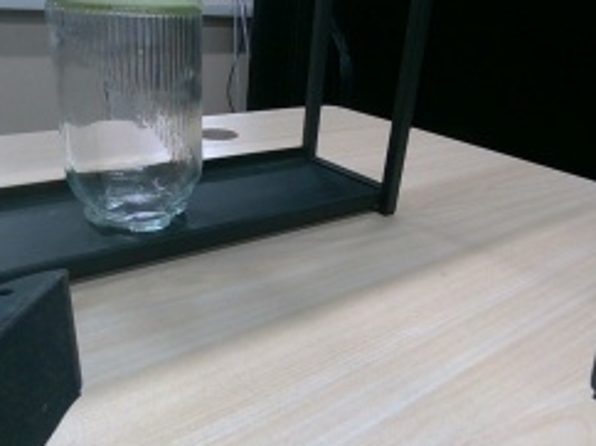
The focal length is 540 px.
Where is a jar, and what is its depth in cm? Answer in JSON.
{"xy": [121, 6], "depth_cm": 24.6}
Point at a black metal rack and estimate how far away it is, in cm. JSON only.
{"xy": [6, 232], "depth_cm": 30.3}
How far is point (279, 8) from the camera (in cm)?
150.0
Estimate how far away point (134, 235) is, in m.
0.309
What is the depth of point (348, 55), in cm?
143.9
